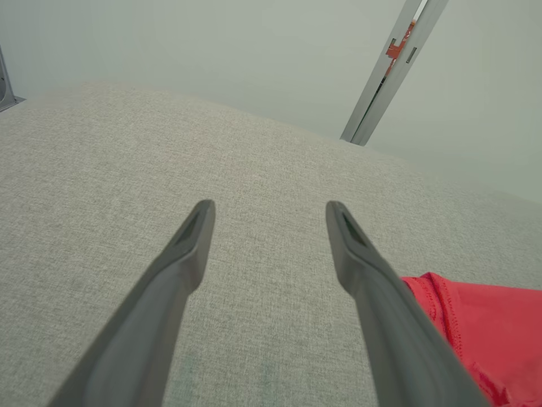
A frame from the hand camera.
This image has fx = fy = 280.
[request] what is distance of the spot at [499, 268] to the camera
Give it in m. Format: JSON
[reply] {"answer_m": 0.294}
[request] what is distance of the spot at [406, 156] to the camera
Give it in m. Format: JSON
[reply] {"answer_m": 0.766}
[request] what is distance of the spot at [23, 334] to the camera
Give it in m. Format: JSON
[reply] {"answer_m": 0.147}
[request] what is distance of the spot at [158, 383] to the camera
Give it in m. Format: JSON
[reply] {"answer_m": 0.062}
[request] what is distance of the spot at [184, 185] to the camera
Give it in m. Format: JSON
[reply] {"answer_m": 0.256}
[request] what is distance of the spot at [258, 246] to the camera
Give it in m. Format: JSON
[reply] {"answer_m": 0.229}
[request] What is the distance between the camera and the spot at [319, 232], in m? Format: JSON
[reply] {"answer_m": 0.259}
